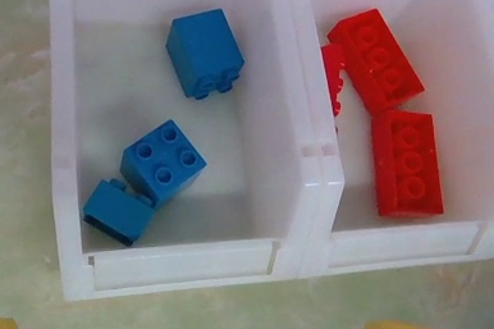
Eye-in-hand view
Operator: From this vantage point, how far off is the blue lego located at column 202, row 48, in centimetres?
Robot: roughly 29.1 cm
Operator: What is the depth value of the blue brick located at column 120, row 214, in centimetres?
Robot: roughly 25.6 cm
Operator: What width must the gripper clear to close on the blue lego located at column 202, row 48, in centimetres?
Robot: roughly 3.9 cm
